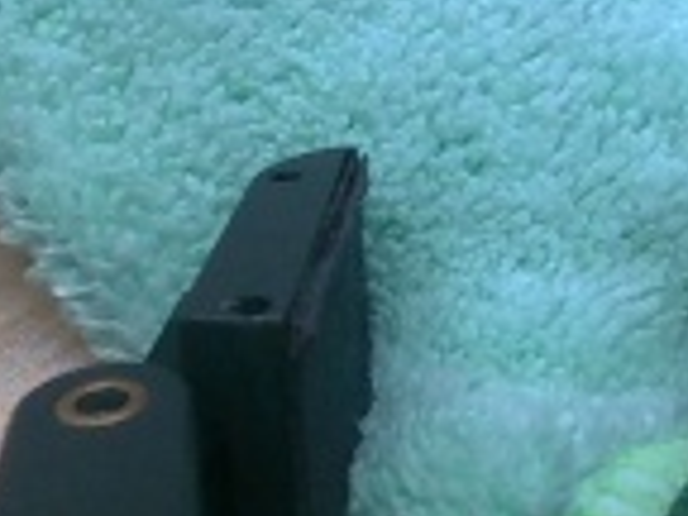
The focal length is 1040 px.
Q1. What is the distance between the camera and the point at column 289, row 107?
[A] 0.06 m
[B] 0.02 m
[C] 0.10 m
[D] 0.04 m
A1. C

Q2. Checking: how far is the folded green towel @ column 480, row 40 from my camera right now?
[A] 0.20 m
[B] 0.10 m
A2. B

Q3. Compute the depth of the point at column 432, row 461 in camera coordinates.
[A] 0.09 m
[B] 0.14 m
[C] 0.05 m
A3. A

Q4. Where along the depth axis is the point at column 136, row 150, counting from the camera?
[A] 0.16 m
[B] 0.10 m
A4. B

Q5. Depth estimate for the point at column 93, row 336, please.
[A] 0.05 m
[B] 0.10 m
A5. B

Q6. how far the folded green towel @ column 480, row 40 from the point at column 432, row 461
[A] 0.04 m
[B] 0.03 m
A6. A

